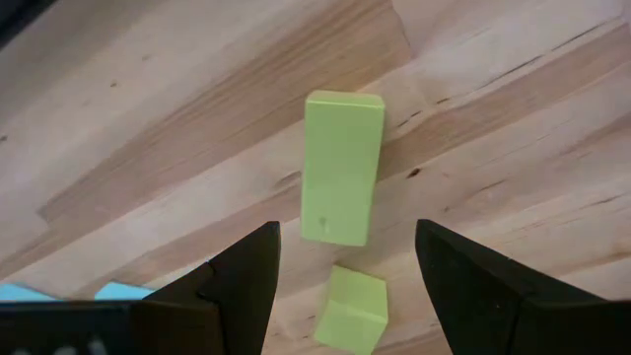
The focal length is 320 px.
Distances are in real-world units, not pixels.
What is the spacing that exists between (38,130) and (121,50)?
7.0cm

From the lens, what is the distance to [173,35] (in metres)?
0.142

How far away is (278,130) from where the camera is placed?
0.154 m

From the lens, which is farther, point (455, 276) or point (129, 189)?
point (129, 189)

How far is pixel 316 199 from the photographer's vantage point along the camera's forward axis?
5.16 inches

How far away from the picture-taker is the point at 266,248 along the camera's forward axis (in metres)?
0.085

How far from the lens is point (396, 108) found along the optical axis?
0.472 ft

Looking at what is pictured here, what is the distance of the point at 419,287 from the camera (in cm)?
18.0

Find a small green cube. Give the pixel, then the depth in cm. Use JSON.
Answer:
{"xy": [352, 311], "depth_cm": 15.4}

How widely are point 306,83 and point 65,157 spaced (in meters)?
0.139

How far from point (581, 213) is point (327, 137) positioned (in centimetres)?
13.2

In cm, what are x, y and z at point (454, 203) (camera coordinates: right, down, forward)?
(6.6, 1.2, 15.9)

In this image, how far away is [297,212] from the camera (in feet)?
0.558

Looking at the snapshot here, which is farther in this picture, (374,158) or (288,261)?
(288,261)

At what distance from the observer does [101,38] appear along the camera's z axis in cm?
14.5

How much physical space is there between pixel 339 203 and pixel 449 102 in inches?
2.61

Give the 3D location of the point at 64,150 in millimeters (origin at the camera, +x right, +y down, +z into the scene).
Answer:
(-139, -15, 171)

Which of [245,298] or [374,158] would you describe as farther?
[374,158]

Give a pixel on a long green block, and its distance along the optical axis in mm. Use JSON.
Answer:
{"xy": [341, 168], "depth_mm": 125}
